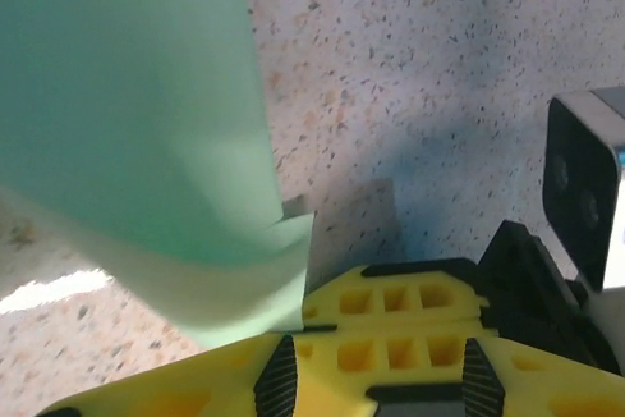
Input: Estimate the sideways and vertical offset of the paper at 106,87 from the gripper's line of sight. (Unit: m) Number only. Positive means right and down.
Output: [-0.057, -0.043]
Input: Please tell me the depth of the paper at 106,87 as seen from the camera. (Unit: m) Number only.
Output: 0.101
